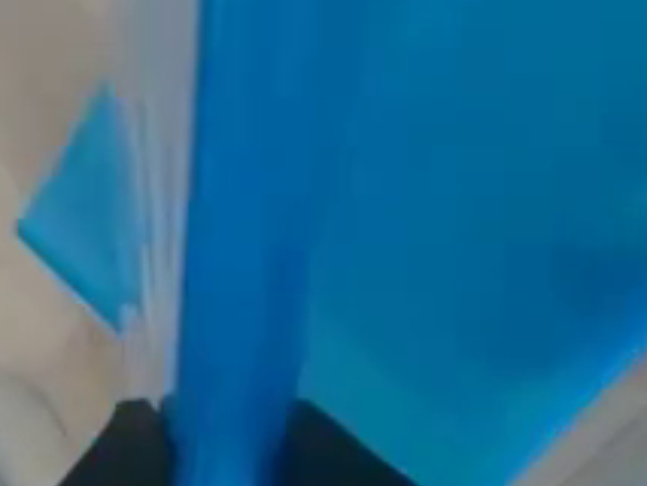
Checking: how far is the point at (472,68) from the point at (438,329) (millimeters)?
About 54 mm apart.

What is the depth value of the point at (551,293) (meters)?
0.214 m.

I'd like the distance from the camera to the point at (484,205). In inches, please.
Looks like 8.5 in.

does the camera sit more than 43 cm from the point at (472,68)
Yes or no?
no

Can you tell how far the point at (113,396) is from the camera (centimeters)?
It's 26.7 cm away.

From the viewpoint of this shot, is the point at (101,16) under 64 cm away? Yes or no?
yes

